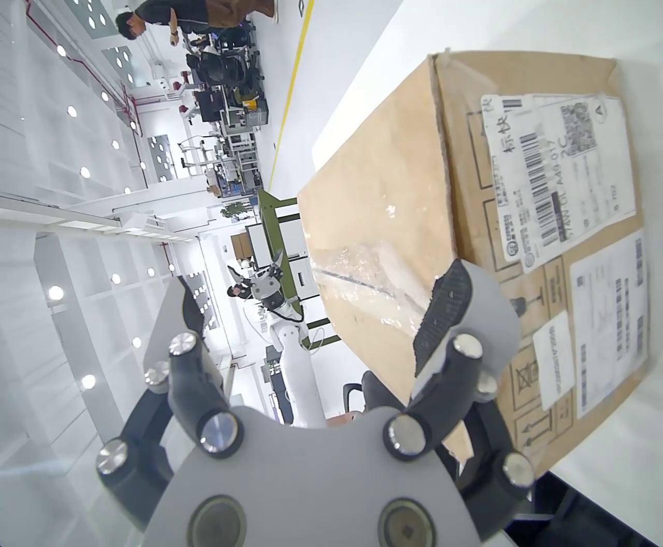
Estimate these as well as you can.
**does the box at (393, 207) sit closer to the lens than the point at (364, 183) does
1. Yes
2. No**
1

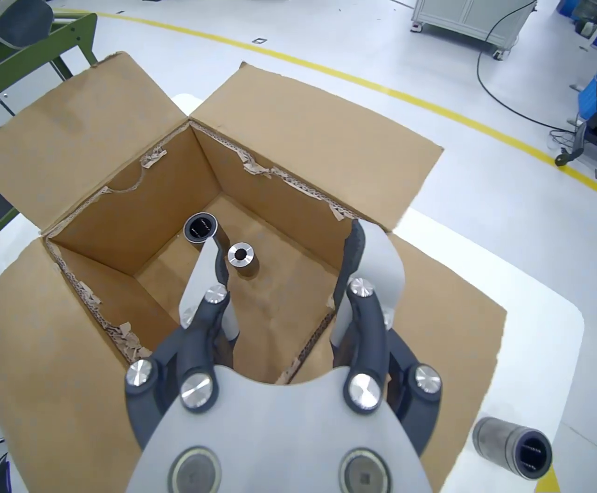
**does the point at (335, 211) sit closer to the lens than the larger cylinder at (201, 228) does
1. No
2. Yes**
2

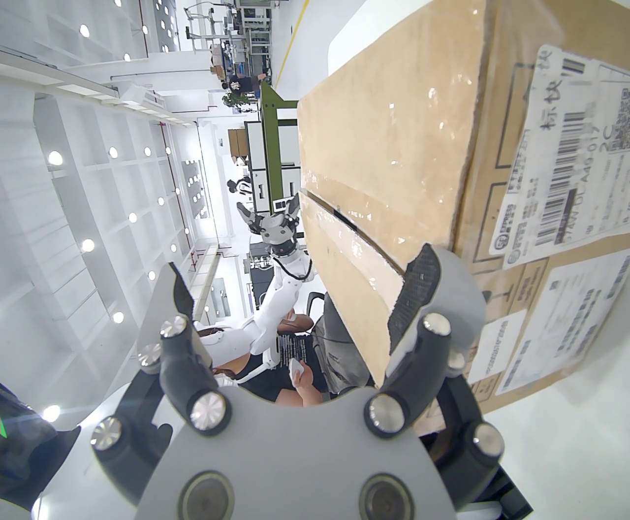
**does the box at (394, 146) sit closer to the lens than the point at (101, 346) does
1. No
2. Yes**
2

